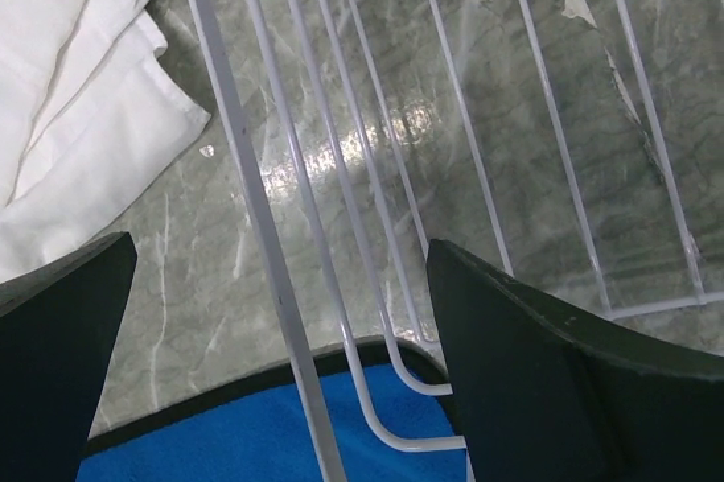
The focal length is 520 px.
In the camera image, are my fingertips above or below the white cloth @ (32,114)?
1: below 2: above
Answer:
1
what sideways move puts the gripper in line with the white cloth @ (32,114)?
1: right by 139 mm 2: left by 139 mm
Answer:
2
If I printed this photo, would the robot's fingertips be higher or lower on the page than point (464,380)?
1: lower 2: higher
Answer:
2
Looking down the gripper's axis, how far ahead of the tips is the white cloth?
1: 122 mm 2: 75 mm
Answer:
1
